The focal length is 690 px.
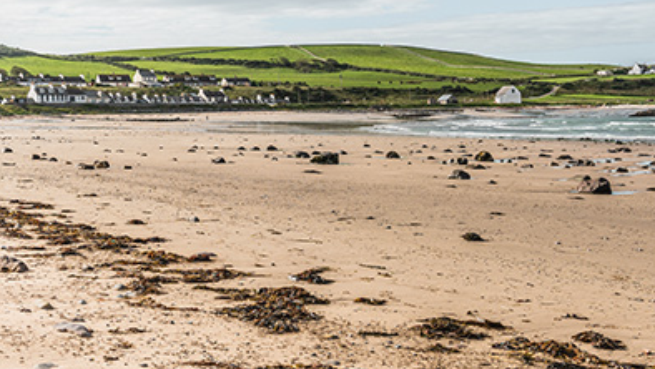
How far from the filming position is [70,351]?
20.6ft

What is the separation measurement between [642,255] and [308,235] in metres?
5.95

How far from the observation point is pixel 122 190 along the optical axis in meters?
19.9

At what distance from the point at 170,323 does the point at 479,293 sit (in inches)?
174

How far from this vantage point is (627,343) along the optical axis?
7.96 metres

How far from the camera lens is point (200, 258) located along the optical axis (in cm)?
1115

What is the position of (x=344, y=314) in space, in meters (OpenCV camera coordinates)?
(0.19, 1.57, 8.45)

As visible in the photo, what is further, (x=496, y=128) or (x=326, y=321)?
(x=496, y=128)

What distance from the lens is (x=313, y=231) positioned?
14.2m

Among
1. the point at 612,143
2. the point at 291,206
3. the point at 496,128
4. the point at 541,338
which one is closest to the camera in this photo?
the point at 541,338

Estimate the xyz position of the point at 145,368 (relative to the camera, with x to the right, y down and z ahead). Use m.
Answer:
(-1.62, 1.63, 6.05)

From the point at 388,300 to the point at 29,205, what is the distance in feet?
34.4

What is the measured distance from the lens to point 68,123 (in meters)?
75.5

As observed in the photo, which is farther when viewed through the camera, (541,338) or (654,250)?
(654,250)

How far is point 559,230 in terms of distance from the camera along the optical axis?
595 inches

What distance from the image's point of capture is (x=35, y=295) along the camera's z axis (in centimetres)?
827

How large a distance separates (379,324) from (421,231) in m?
6.52

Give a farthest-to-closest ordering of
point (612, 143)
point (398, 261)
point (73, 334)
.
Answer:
point (612, 143) → point (398, 261) → point (73, 334)

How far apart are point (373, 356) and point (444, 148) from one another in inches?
1327

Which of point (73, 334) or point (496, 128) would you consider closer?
point (73, 334)

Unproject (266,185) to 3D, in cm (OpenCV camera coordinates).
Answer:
(-200, 2, 2231)

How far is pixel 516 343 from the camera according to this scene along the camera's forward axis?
7.73 m

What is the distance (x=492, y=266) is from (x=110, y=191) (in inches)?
468
